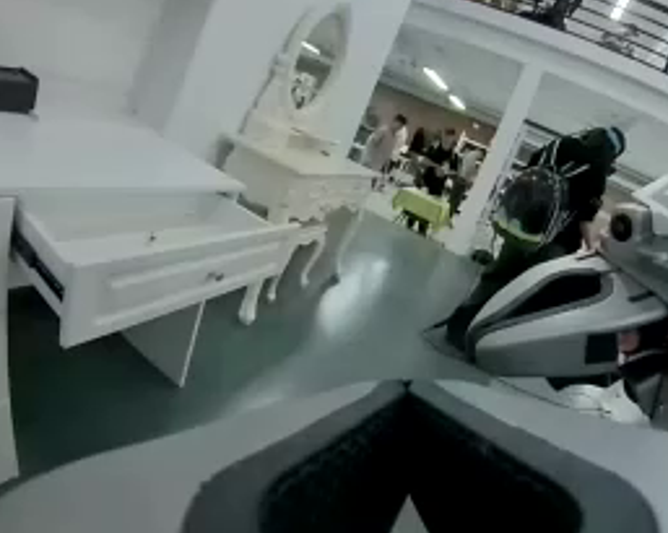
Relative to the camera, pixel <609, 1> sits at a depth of 288.3 cm.
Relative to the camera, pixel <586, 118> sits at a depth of 361.2 cm.
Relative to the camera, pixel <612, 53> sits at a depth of 287.6 cm.
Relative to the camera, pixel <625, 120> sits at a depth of 337.1 cm.
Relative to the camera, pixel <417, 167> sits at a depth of 480.7 cm.
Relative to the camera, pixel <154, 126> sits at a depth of 121.1 cm.
